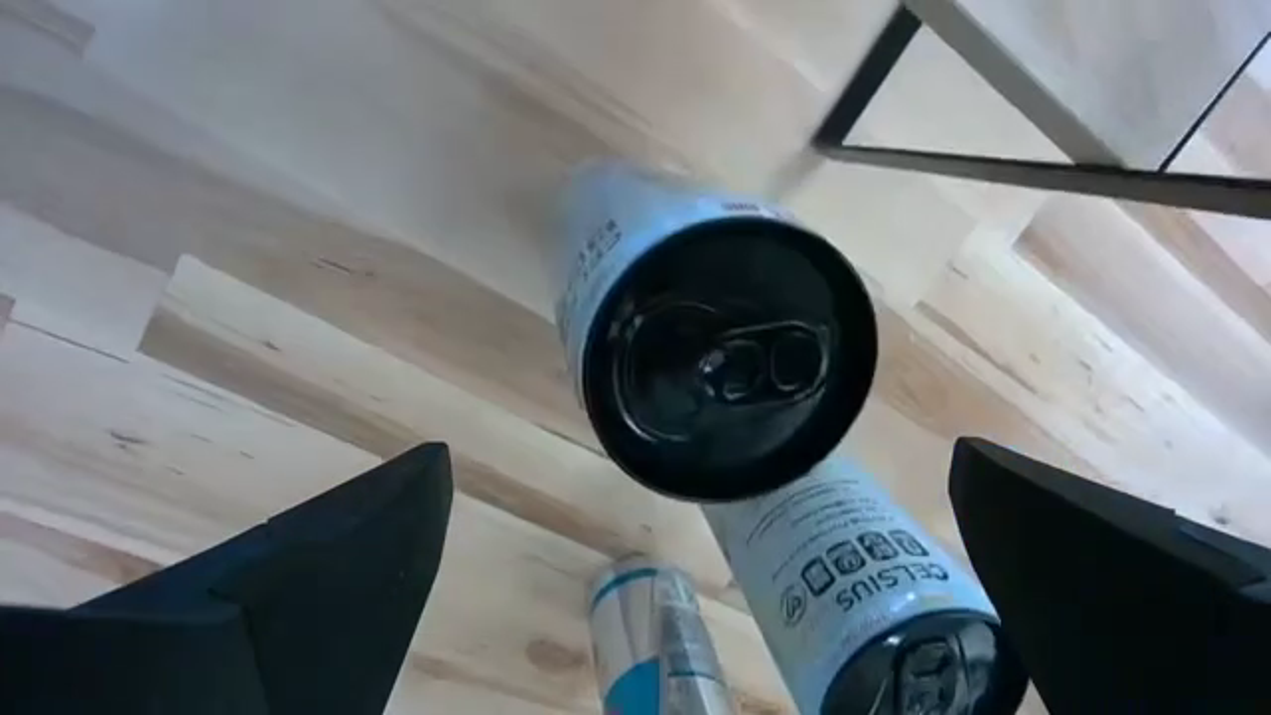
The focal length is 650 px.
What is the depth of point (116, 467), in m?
0.26
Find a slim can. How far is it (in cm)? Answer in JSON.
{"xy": [660, 676], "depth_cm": 24.7}
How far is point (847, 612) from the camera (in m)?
0.15
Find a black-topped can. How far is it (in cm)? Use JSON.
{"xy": [717, 326], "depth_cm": 11.5}
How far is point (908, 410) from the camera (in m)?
0.31
